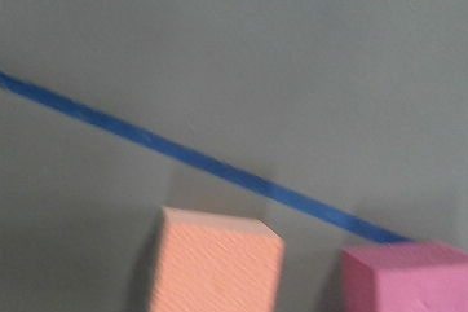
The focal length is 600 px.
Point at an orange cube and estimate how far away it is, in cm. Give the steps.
Position in the image: (219, 262)
Opposite edges: (155, 272), (276, 289)
Size in the image = sqrt((276 - 155)^2 + (289 - 272)^2) = 122 px
Physical size: about 6.2 cm
Depth = focal length * physical size / size in the image = 600 * 6.2 / 122 = 30.5 cm
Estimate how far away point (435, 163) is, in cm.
36.3
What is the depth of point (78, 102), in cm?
35.7
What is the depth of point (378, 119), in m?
0.361
